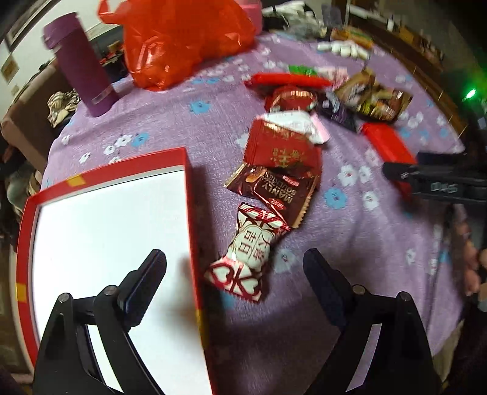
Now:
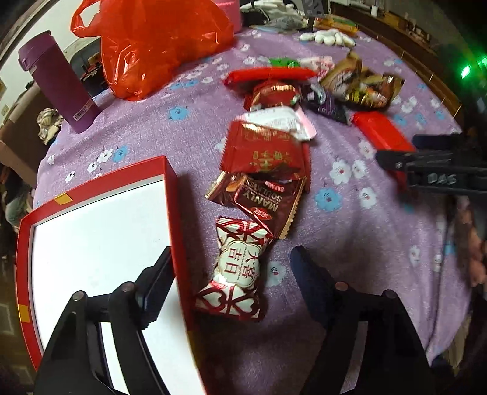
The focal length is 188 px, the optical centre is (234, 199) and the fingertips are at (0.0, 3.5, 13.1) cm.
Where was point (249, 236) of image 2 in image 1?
[266, 224]
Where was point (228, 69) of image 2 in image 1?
[248, 70]
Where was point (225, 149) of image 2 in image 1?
[247, 143]
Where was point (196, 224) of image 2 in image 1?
[213, 211]
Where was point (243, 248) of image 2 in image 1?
[258, 232]
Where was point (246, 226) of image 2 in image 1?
[264, 215]
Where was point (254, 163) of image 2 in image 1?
[273, 159]
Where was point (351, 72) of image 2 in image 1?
[364, 85]
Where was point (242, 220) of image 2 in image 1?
[262, 209]
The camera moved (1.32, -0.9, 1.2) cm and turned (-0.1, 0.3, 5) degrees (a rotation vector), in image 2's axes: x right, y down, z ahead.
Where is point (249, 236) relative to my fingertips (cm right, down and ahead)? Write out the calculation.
Match in image 1: (266, 224)
Lens distortion: small
Without the rotation = (266, 224) rotated by (0.1, -0.3, -5) degrees = (267, 221)
Parallax in x = 267 - 249 = 18 px
Pixels from centre = 267 - 234 = 33 px
Depth = (focal length · move right - pixels from centre · move ahead) / parallax = (188 · 1.32 - 33 · 1.2) / 18 = (248.16 - 39.6) / 18 = 208.56 / 18 = 11.6 cm
Right of the camera = (x - centre x) · depth / focal length = (249 - 234) · 11.6 / 188 = 0.9 cm
Down from the camera = (y - centre y) · depth / focal length = (236 - 199) · 11.6 / 188 = 2.3 cm
From the fingertips = (right, down, depth) - fingertips = (0.9, 2.3, 11.6) - (0.0, 3.5, 13.1) = (0.9, -1.2, -1.5) cm
Between the fingers? maybe
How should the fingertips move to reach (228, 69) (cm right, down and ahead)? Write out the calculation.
Match in image 1: (248, 70)
Lens distortion: too large to triangulate
Estimated depth ≈ 23.5 cm
Right of the camera ≈ -0.9 cm
Down from the camera ≈ -19.6 cm
From the fingertips = (right, down, depth) - fingertips = (-0.9, -19.6, 23.5) - (0.0, 3.5, 13.1) = (-0.9, -23.1, 10.4) cm
Between the fingers? no
